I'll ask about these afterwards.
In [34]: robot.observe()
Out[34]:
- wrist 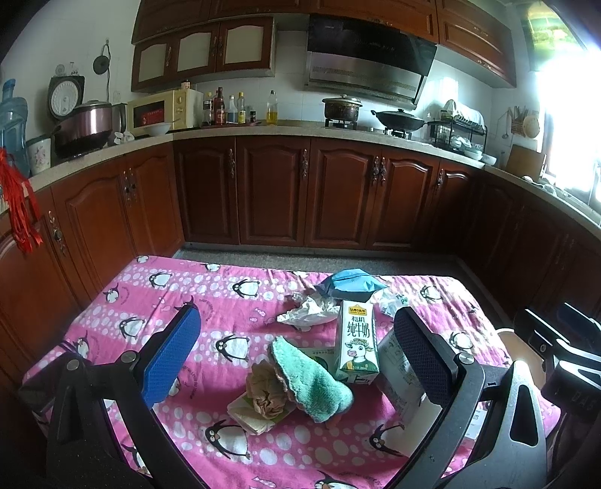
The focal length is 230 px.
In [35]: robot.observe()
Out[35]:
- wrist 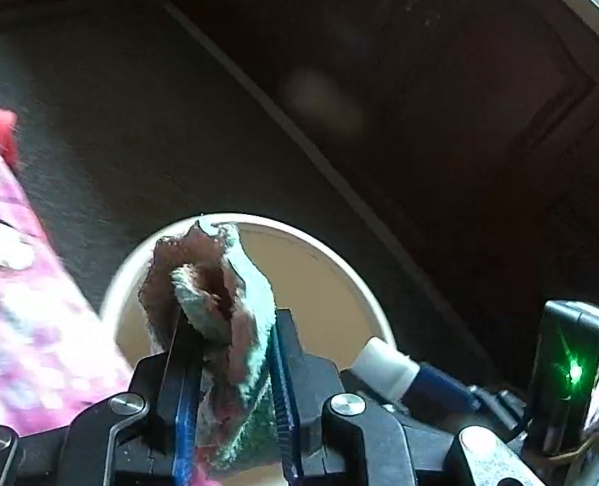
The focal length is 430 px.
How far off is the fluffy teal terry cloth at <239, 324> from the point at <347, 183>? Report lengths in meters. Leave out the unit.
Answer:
1.06
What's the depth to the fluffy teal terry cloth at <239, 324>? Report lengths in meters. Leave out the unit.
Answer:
0.09
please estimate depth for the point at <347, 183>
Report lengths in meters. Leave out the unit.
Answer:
1.13
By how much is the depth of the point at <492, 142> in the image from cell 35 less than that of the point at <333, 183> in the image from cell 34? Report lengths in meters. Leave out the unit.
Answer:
0.42
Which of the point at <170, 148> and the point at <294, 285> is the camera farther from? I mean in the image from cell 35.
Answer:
point at <170, 148>
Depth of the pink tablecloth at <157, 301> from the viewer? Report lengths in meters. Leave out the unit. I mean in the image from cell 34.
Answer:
0.37
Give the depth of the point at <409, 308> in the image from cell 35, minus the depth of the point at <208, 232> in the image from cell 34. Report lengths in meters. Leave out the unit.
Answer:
-0.33
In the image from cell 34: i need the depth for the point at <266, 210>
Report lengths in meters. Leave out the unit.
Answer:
1.33
